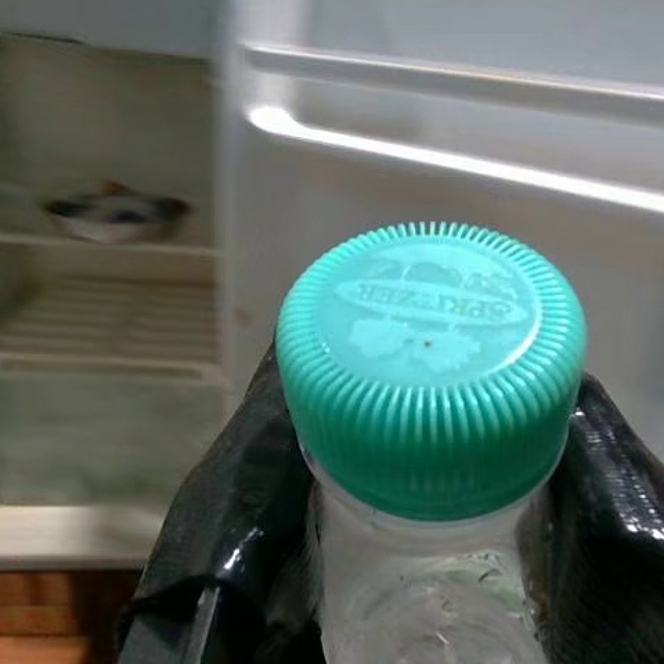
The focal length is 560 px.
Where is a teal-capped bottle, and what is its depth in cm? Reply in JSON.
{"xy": [430, 339], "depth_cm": 6.1}
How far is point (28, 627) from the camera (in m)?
0.818
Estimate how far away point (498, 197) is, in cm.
30.4
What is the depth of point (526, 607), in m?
0.072
